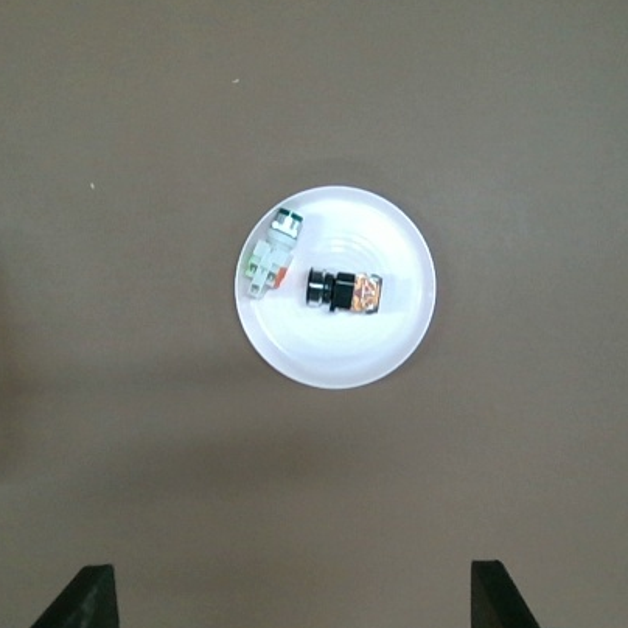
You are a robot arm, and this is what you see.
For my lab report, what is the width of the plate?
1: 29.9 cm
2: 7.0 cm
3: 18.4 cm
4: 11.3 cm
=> 3
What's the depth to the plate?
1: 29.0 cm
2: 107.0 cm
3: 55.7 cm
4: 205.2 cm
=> 3
